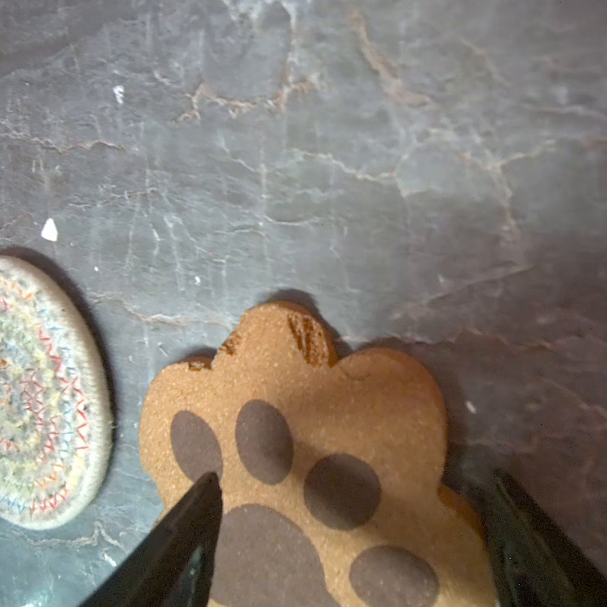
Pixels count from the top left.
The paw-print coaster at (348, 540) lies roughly 0.8 in from the fingertips.
